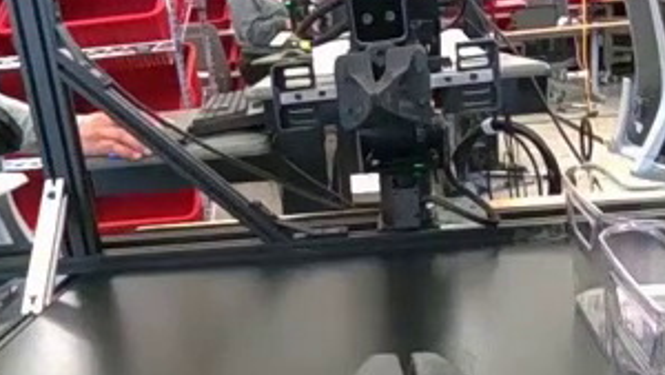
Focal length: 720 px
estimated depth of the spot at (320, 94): 61.6 centimetres
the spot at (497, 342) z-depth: 52.2 centimetres
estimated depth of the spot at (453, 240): 75.7 centimetres
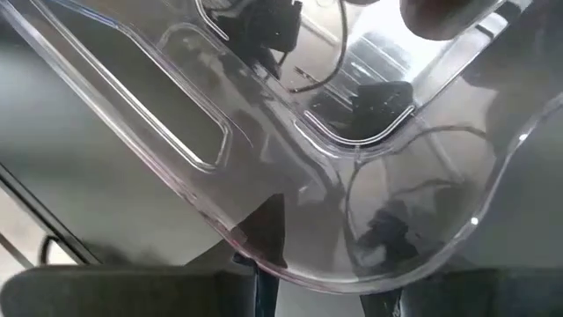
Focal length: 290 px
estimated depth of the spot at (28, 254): 23.4 centimetres
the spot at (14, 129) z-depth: 22.1 centimetres
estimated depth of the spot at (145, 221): 20.6 centimetres
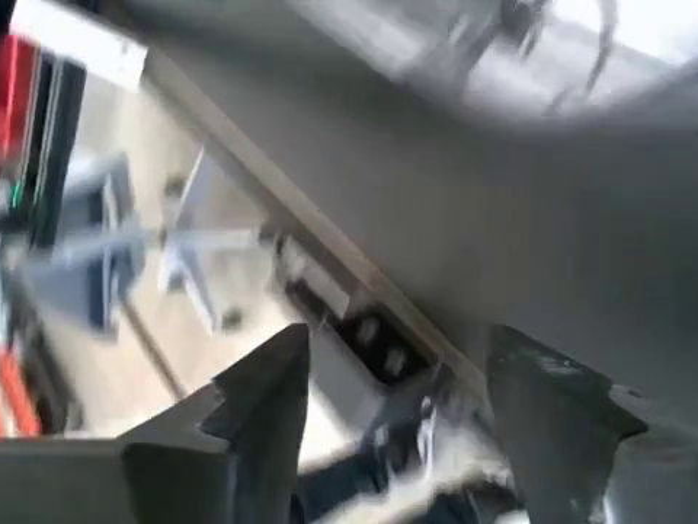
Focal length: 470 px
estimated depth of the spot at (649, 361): 16.4 centimetres
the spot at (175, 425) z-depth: 6.2 centimetres
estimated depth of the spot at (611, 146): 16.7 centimetres
